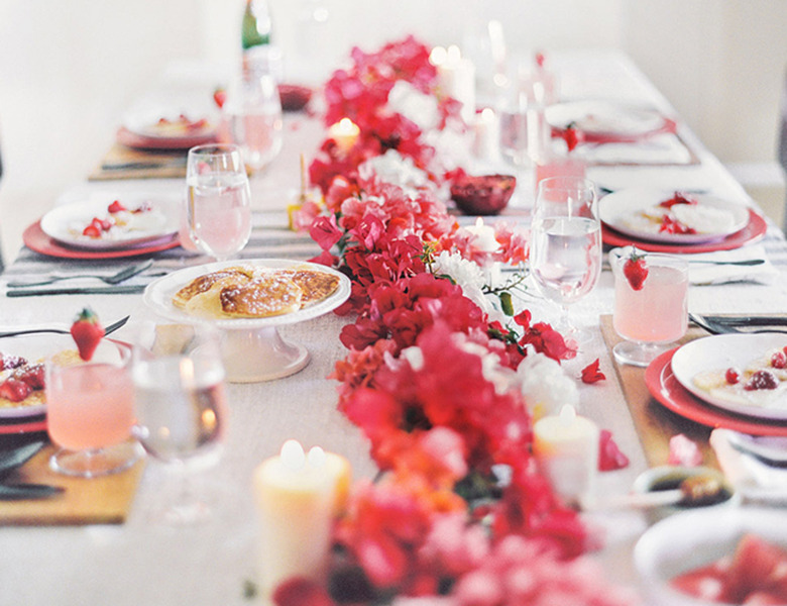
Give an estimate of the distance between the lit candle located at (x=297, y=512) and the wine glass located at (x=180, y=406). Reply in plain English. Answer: roughly 0.16 metres
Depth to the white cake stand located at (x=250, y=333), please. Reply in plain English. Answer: About 1.76 metres from the camera.
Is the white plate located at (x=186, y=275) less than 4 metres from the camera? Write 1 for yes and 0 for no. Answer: 1
